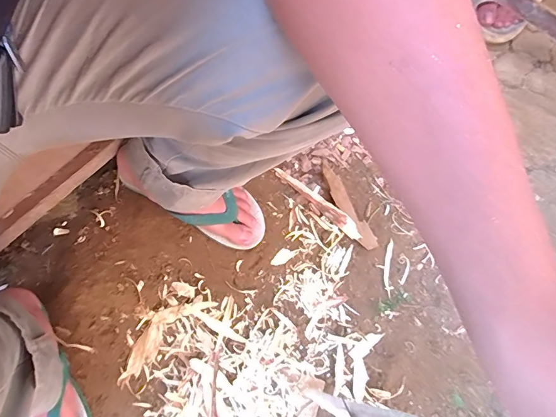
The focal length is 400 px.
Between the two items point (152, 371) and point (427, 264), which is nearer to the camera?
point (152, 371)

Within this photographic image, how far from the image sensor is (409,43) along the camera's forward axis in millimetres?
172

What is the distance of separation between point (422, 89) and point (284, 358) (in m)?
0.508

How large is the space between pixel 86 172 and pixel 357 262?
0.464 meters

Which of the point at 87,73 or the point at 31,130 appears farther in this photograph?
the point at 31,130

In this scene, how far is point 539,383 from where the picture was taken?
0.149 meters

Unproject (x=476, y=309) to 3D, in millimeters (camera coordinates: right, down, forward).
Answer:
(77, 39, 166)

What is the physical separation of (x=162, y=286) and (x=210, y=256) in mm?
87

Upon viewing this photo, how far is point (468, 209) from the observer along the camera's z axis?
16.4 cm

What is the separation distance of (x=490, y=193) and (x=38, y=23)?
1.129 feet

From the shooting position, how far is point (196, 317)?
0.593 m

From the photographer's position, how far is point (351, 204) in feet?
2.296

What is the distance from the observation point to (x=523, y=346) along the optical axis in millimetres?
154

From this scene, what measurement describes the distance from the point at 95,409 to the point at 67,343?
0.327 feet

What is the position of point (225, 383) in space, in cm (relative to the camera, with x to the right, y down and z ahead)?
(-7.5, 24.5, 56.5)

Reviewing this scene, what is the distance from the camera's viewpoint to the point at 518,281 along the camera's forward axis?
15.6 centimetres

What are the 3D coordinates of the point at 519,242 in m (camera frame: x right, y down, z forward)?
(0.089, 0.012, 0.157)

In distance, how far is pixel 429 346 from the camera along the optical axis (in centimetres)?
66.5

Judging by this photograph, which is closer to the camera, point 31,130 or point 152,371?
point 31,130

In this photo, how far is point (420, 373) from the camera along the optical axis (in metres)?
0.643

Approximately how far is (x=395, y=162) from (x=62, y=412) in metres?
0.538

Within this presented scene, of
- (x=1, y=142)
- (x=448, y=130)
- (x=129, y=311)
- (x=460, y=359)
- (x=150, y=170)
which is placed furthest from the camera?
(x=460, y=359)

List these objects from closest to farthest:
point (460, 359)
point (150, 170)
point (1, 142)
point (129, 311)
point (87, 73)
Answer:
point (87, 73) → point (1, 142) → point (150, 170) → point (129, 311) → point (460, 359)
